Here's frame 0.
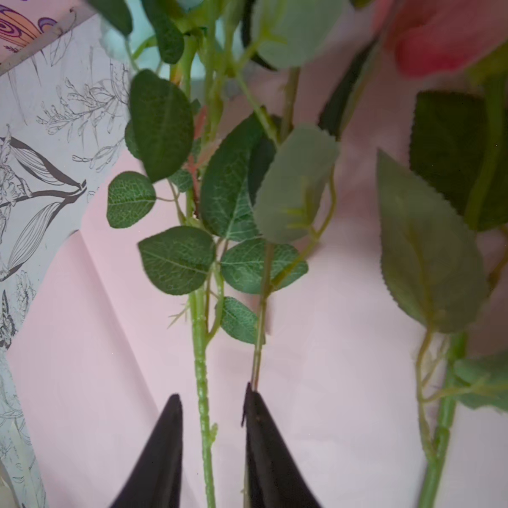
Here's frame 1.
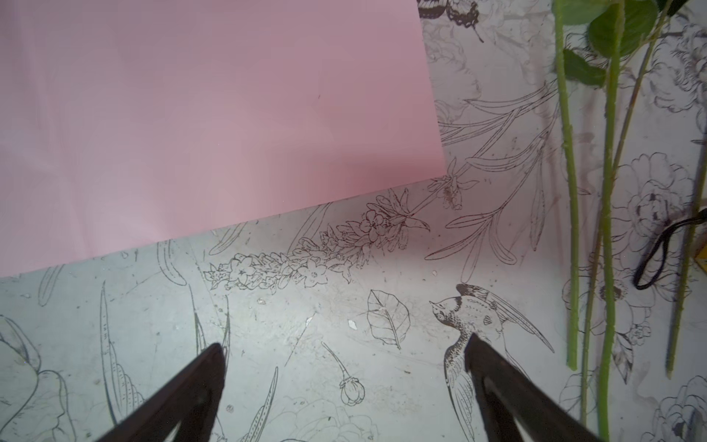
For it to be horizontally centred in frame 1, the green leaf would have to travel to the left.
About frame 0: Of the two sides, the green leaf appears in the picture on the left.
